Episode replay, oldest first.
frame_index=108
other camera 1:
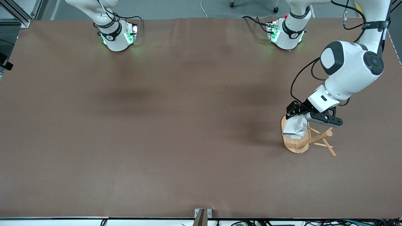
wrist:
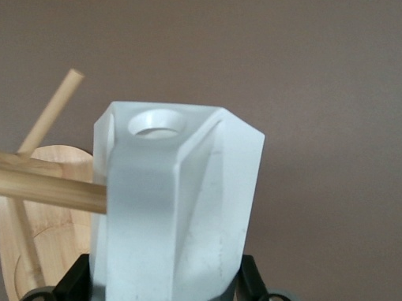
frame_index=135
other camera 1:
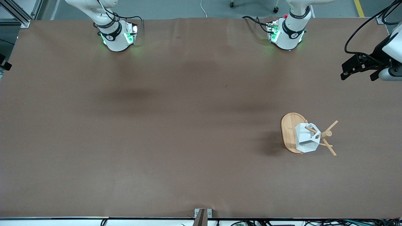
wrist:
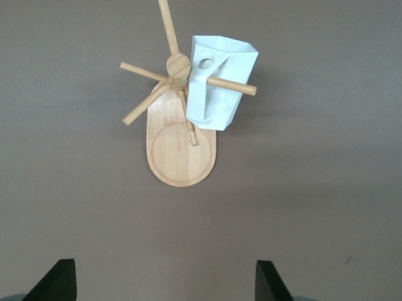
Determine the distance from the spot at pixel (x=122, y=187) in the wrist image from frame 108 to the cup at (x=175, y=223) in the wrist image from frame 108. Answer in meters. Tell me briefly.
Somewhere around 0.023 metres.

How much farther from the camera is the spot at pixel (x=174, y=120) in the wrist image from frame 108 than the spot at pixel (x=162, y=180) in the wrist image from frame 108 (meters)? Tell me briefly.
I'd say 0.028 metres.

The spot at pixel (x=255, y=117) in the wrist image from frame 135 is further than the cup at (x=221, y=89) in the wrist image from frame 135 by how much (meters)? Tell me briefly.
Estimated 0.255 metres.

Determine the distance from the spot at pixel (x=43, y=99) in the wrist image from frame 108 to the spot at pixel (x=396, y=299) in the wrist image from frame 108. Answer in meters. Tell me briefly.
0.557 metres

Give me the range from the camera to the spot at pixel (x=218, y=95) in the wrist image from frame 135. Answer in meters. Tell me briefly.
0.368 metres.

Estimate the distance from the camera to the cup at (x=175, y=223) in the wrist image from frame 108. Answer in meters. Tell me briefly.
0.107 metres from the camera.

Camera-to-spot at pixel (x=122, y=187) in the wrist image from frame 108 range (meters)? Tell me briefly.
I'd say 0.102 metres.

